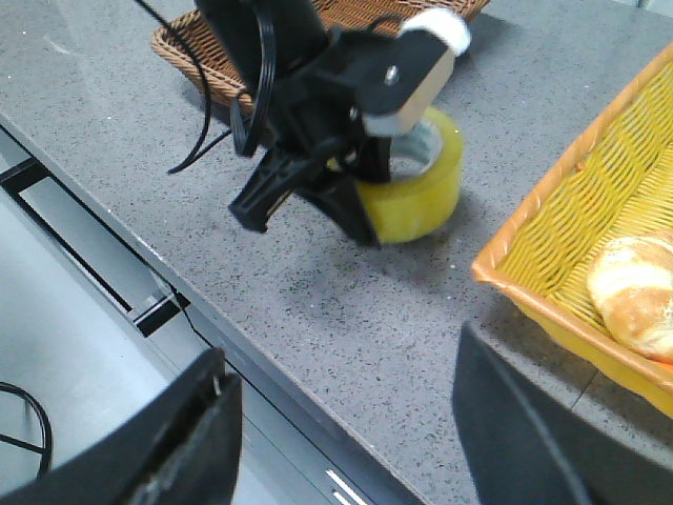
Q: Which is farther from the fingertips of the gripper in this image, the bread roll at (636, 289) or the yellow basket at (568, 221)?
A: the yellow basket
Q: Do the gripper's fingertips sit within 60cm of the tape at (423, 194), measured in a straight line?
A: yes
